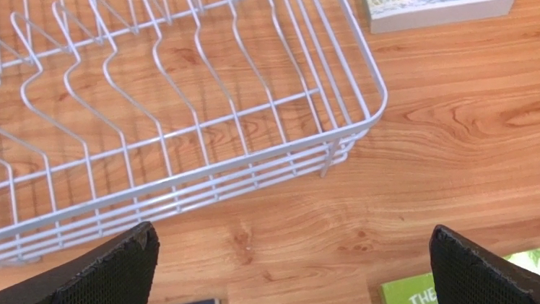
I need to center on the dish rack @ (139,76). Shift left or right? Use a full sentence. Relative to my fingers, the dish rack @ (139,76) is on my left.
